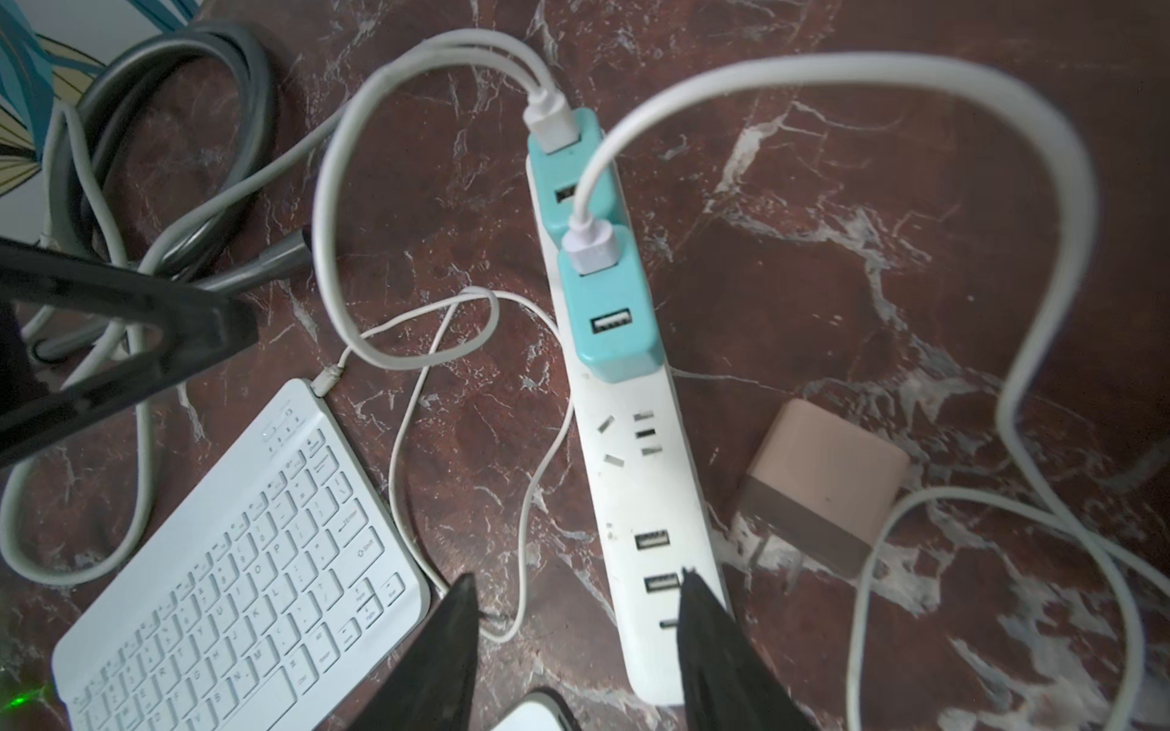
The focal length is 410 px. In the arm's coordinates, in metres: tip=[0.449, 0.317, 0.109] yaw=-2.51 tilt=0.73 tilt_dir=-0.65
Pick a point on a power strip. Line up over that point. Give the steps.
Power strip: at (640, 481)
Going straight down, the gripper lands at: (619, 543)
Offset right in the image ≈ 0.010 m
Offset up in the image ≈ 0.022 m
Image right, in the arm's axes = (cos(yaw), sin(yaw)) = (cos(-2.51), sin(-2.51)) = (-0.807, -0.590)
Image up, in the arm's axes = (-sin(yaw), cos(yaw)) = (0.590, -0.807)
Move = offset right × image right + offset up × image up = 0.010 × (-0.807, -0.590) + 0.022 × (0.590, -0.807) = (0.005, -0.024) m
Goal = tip + move = (0.449, 0.317) + (0.005, -0.024) = (0.454, 0.293) m
Distance to move = √(0.005² + (-0.024)²) = 0.025 m
Already lined up (within 0.02 m)? 0.025 ≥ 0.02, so no
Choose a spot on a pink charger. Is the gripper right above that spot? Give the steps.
Pink charger: at (822, 488)
Going straight down, the gripper lands at: (619, 543)
Offset right in the image ≈ 0.071 m
Offset up in the image ≈ 0.021 m
Image right, in the arm's axes = (cos(yaw), sin(yaw)) = (cos(-2.51), sin(-2.51)) = (-0.807, -0.590)
Image up, in the arm's axes = (-sin(yaw), cos(yaw)) = (0.590, -0.807)
Move = offset right × image right + offset up × image up = 0.071 × (-0.807, -0.590) + 0.021 × (0.590, -0.807) = (-0.045, -0.059) m
Goal = tip + move = (0.449, 0.317) + (-0.045, -0.059) = (0.404, 0.258) m
Distance to move = √((-0.045)² + (-0.059)²) = 0.074 m
Lined up (within 0.02 m)? 0.074 ≥ 0.02, so no
